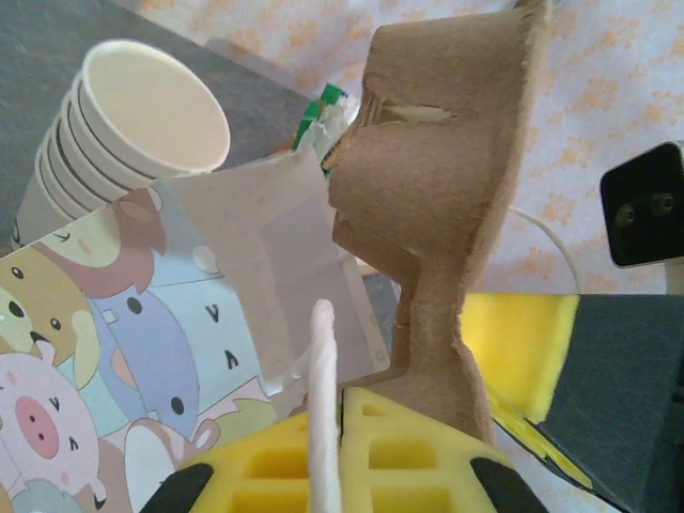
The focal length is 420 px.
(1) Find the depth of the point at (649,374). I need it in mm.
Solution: 110
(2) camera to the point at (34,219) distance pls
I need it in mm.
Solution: 281
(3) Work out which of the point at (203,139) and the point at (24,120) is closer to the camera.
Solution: point at (203,139)
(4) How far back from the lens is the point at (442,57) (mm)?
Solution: 113
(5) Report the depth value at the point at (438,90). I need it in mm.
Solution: 112
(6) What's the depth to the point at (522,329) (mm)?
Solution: 112
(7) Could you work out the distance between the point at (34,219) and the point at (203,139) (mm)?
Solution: 132
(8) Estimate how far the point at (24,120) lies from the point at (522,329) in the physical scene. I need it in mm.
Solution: 450
